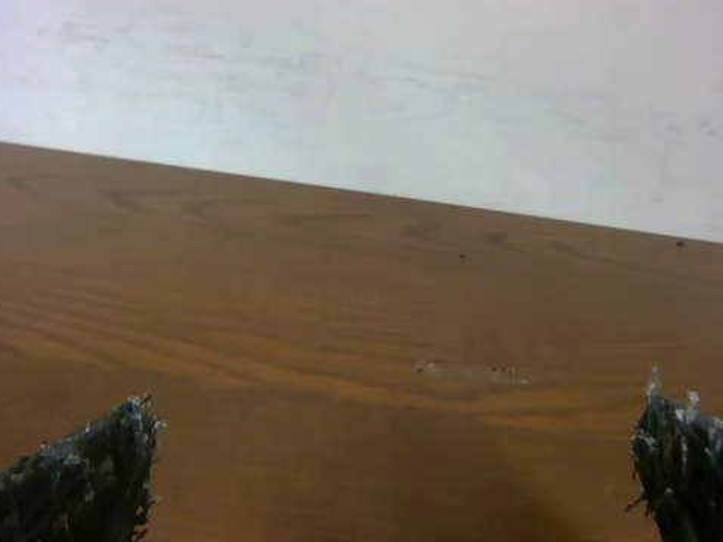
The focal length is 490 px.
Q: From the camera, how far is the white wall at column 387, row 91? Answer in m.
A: 0.540 meters
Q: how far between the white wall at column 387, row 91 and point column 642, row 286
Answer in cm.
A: 33.8 centimeters
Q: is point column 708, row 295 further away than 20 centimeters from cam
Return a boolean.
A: true
